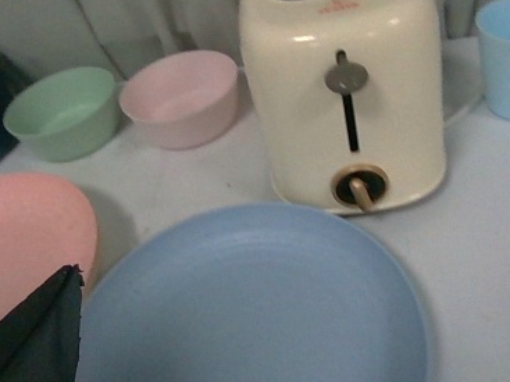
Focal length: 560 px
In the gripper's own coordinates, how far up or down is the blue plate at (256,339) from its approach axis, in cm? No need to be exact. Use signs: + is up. -21
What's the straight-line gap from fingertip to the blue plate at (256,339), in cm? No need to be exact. 27
